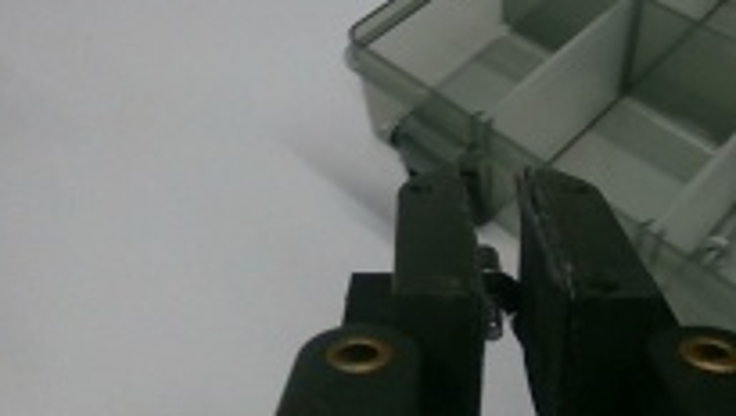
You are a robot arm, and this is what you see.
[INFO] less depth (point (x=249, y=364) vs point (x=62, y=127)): point (x=249, y=364)
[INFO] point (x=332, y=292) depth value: 0.211 m
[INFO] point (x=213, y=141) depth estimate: 0.250 m
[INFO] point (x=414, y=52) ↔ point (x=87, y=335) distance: 0.121 m
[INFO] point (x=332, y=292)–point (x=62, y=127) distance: 0.116 m
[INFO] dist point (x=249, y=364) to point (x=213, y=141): 0.080 m
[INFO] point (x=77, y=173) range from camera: 0.251 m
